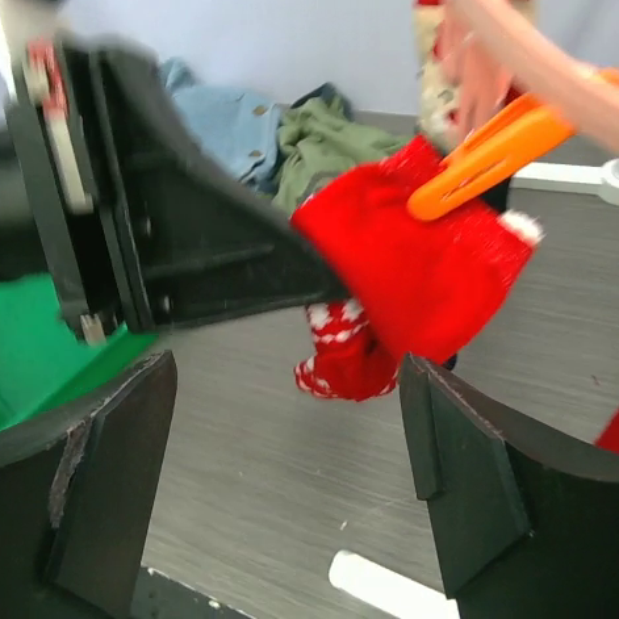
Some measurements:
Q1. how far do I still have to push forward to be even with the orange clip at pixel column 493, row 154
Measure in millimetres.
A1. 70mm

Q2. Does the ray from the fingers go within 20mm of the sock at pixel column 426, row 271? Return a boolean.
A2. False

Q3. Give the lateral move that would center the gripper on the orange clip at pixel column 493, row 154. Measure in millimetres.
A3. Right: 70mm

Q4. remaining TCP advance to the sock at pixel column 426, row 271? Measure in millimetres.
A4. 50mm

